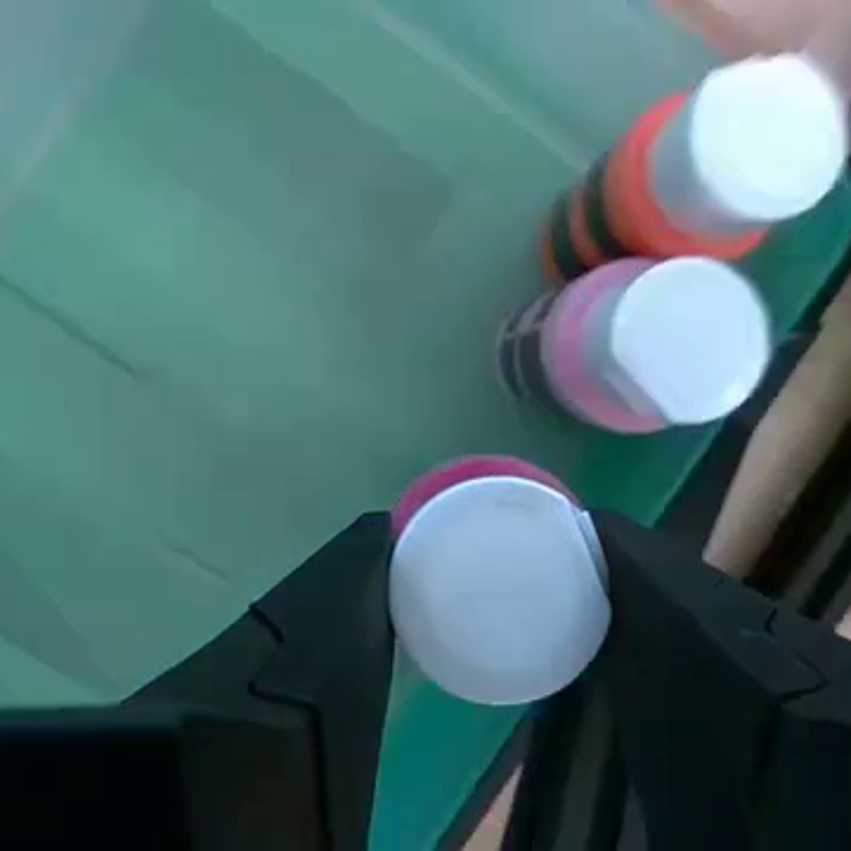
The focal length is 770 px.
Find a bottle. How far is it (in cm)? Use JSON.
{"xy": [729, 157], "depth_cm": 12.3}
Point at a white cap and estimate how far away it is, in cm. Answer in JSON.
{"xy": [497, 582], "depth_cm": 9.0}
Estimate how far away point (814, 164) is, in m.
0.125
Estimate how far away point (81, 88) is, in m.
0.210
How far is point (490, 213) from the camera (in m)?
0.222
